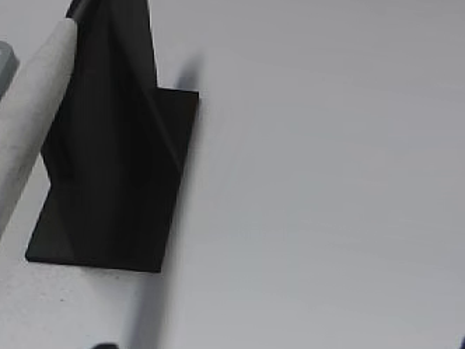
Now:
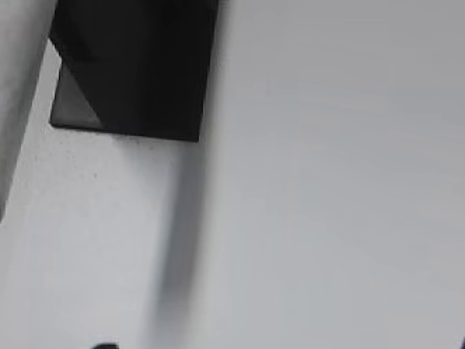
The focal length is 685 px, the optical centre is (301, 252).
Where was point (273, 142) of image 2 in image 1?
[229, 273]
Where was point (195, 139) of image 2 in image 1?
[158, 270]
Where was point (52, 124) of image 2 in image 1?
[27, 257]
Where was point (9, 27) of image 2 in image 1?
[20, 113]
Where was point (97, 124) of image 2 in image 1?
[69, 256]
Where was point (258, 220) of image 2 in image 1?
[213, 338]
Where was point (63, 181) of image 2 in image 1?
[31, 305]
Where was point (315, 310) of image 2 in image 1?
out of view
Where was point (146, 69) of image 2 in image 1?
[119, 211]
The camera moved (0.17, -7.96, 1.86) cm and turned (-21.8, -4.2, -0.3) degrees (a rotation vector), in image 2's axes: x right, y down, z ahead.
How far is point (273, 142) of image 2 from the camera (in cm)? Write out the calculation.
In image 1: (229, 273)
Lens distortion: small
Corrected for the turn = (229, 273) rotated by (21.8, 4.2, 0.3) degrees = (278, 2)
Parallax in y = 2 - 142 = -140 px
Pixels from centre = 2 - 252 = -250 px
Depth = (focal length * move down - pixels from centre * move ahead) / parallax = (685 * (-7.96) - (-250) * 1.86) / (-140) = (-5452.6 - (-465)) / (-140) = -4987.6 / (-140) = 35.6 cm
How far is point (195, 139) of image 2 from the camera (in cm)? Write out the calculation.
In image 1: (158, 270)
Lens distortion: small
Corrected for the turn = (158, 270) rotated by (21.8, 4.2, 0.3) degrees = (203, -1)
Parallax in y = -1 - 139 = -140 px
Pixels from centre = -1 - 252 = -253 px
Depth = (focal length * move down - pixels from centre * move ahead) / parallax = (685 * (-7.96) - (-253) * 1.86) / (-140) = (-5452.6 - (-470.58)) / (-140) = -4982.02 / (-140) = 35.6 cm
